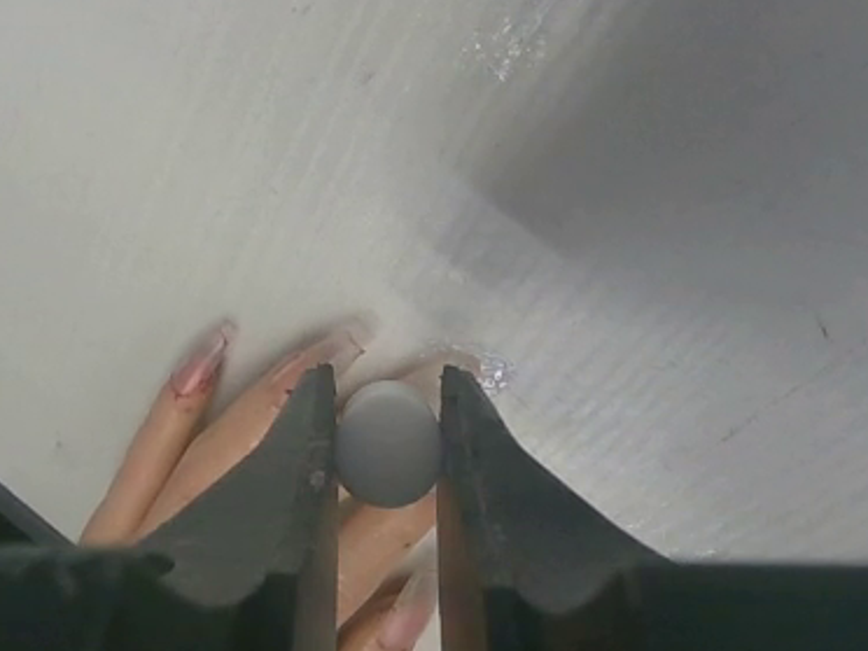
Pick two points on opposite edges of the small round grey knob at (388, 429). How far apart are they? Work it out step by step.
True size ≈ 1.8 cm
Edge pixels: (388, 381), (388, 507)
Apparent size = 507 − 381 = 126 px
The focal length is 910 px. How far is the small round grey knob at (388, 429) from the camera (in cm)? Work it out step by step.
Distance from the camera = focal length × true size ÷ apparent size = 910 × 1.8 ÷ 126 = 13.0 cm
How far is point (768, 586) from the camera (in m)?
0.034
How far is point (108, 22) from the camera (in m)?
0.177
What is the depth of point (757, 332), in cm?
14.8
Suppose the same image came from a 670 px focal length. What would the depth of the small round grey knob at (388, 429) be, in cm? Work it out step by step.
Distance from the camera = focal length × true size ÷ apparent size = 670 × 1.8 ÷ 126 = 9.6 cm
